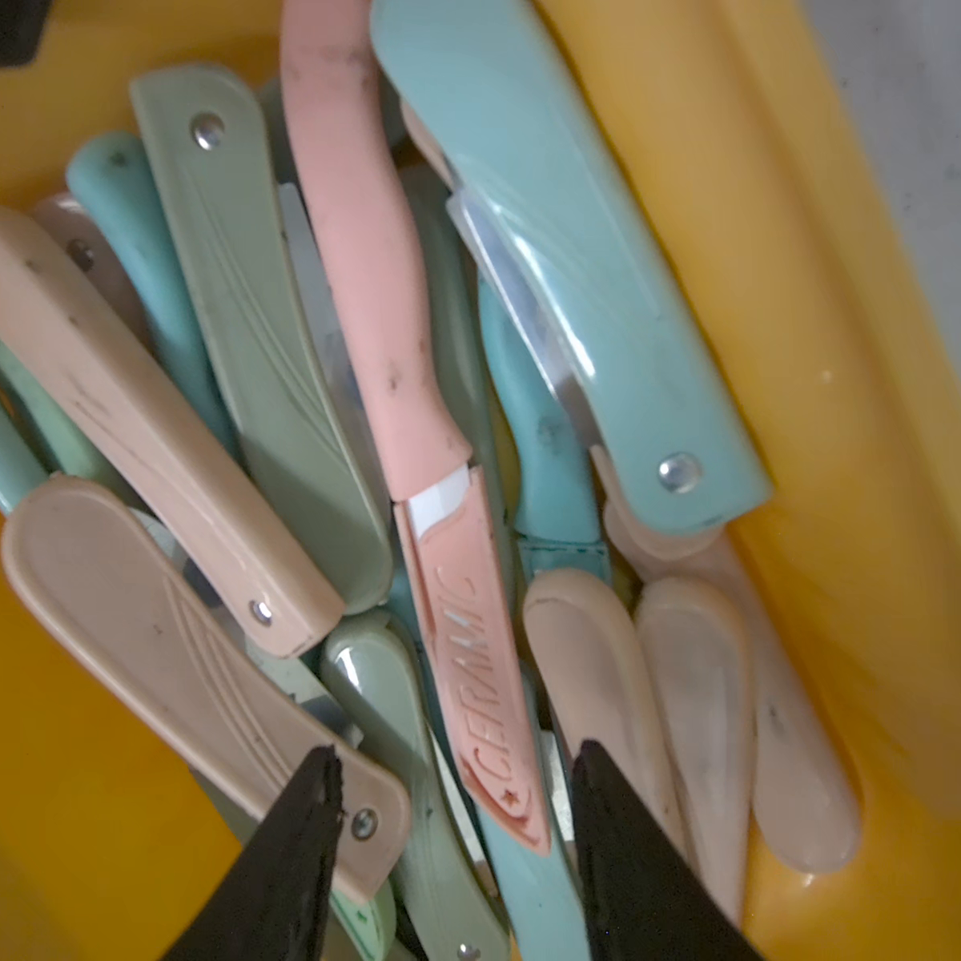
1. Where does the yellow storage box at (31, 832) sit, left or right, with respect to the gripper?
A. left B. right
A
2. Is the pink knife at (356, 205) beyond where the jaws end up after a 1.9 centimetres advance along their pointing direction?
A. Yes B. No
A
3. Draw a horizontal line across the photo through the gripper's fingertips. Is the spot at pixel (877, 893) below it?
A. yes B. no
A
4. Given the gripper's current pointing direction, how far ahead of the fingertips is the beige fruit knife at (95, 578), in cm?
1.9 centimetres
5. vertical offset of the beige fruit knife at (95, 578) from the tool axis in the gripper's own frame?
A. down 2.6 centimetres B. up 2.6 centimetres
B
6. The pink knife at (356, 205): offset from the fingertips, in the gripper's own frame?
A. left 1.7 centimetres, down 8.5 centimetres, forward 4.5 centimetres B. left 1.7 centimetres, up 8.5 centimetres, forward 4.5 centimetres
B
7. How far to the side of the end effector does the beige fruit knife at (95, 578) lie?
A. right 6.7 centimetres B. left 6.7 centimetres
B
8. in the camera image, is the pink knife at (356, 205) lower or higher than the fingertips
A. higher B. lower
A
